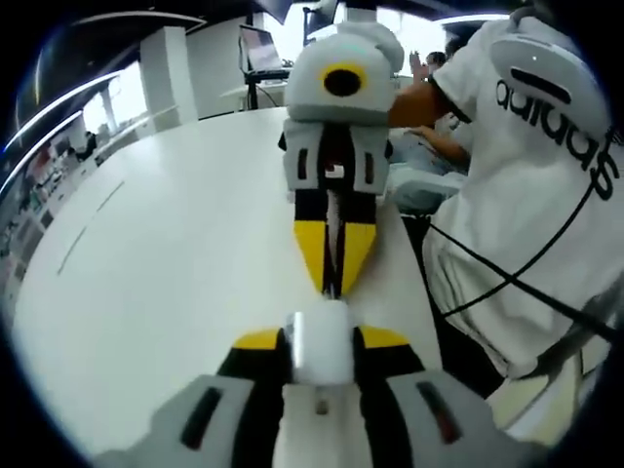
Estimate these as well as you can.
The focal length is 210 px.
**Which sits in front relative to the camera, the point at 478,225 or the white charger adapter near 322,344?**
The white charger adapter near 322,344, by the look of it.

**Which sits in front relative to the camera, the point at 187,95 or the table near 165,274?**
The table near 165,274, by the look of it.

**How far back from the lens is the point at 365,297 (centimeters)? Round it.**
Roughly 15 centimeters from the viewpoint.

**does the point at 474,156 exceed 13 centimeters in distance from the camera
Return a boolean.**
True

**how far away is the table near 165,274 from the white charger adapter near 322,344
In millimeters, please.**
roughly 167 millimeters

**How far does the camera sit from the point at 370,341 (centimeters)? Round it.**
Depth: 9 centimeters.

